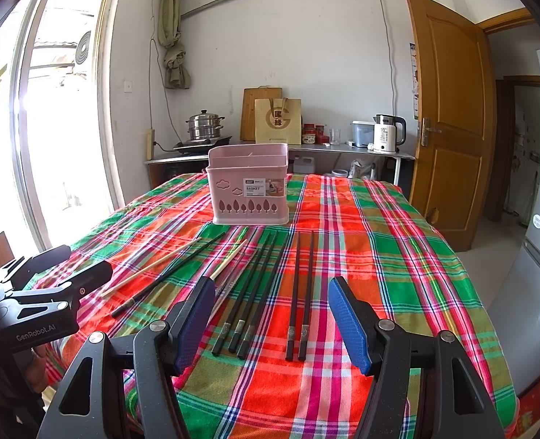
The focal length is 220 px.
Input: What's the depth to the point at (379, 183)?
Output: 644 mm
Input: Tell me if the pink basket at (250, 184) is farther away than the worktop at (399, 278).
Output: yes
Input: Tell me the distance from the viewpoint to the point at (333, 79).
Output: 1407 mm
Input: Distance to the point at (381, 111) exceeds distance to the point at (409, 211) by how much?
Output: 982 mm
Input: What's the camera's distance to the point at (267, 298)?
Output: 246 mm
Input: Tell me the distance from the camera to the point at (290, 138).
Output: 1422 mm
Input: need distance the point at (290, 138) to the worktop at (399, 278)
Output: 1321 mm
